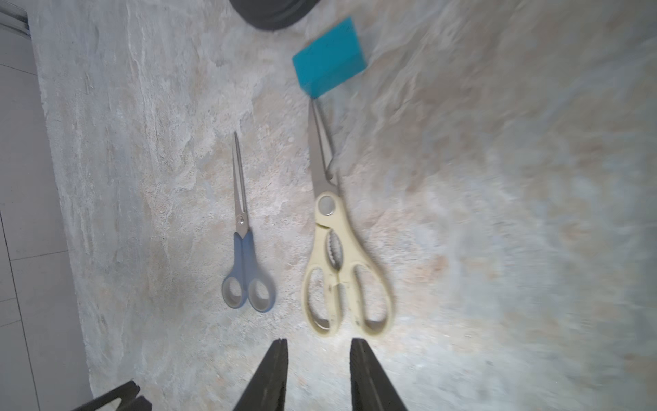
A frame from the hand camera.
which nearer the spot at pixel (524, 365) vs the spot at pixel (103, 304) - The spot at pixel (524, 365).
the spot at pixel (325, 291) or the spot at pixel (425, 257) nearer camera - The spot at pixel (425, 257).
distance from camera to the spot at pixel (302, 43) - 20.5 centimetres.
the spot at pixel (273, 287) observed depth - 24.8 centimetres.
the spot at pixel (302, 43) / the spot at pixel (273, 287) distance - 22.2 centimetres.
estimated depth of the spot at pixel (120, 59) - 30.8 centimetres.
